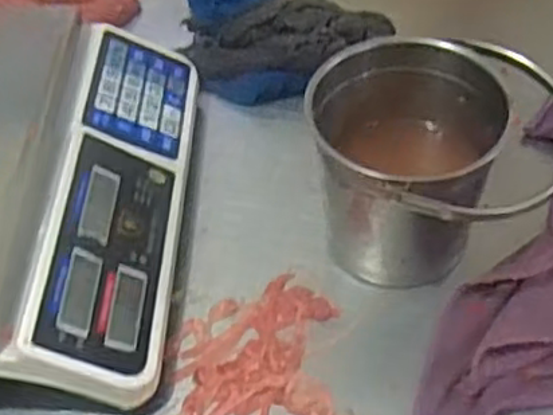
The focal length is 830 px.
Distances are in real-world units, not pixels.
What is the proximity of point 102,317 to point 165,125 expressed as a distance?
0.19 m

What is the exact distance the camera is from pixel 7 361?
49.7cm

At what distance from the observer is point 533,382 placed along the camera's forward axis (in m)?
0.53

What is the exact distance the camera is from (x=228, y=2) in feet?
2.58

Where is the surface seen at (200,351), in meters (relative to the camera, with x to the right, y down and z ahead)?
(-0.053, 0.101, 0.579)

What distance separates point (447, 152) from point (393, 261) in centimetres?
9.3

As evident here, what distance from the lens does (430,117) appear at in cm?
59.8

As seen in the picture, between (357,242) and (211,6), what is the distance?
1.062 feet

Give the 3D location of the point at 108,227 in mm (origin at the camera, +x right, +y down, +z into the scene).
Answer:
(-118, 14, 580)

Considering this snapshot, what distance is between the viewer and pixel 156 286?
0.58m

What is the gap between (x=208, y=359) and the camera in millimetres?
574

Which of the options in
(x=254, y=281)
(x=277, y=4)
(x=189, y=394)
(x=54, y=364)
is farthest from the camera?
(x=277, y=4)

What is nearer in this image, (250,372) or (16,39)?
(250,372)

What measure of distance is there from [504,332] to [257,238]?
207mm

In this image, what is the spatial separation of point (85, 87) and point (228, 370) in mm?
248

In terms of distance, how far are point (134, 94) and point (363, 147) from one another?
192 millimetres

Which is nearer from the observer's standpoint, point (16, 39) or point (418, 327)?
point (418, 327)

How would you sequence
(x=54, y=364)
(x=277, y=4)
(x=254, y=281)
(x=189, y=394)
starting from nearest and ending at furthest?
(x=54, y=364) < (x=189, y=394) < (x=254, y=281) < (x=277, y=4)

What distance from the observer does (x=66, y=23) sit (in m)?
0.67

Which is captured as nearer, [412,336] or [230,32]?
[412,336]

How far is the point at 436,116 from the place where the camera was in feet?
1.97

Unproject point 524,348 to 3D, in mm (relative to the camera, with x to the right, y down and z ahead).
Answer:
(163, 93, 540)

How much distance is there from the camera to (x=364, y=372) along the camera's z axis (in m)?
0.56
